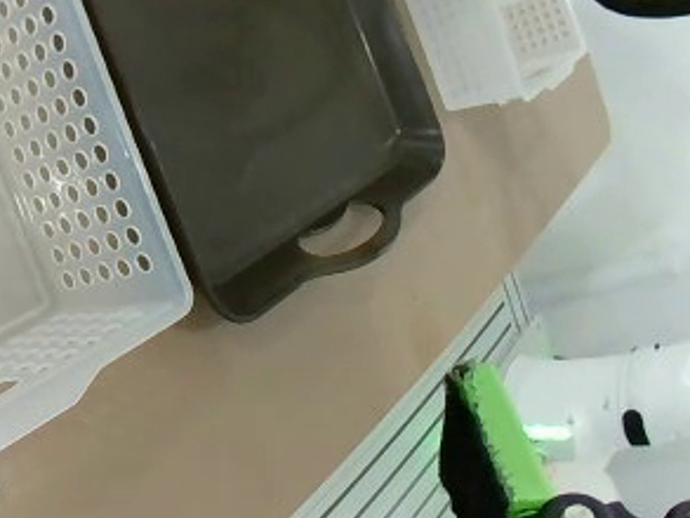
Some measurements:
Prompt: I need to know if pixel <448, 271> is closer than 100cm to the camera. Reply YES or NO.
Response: YES

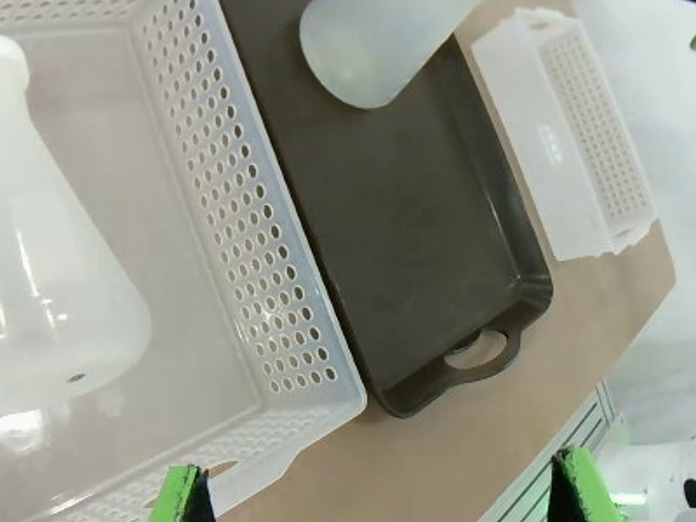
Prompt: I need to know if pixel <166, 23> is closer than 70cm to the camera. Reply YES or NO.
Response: YES

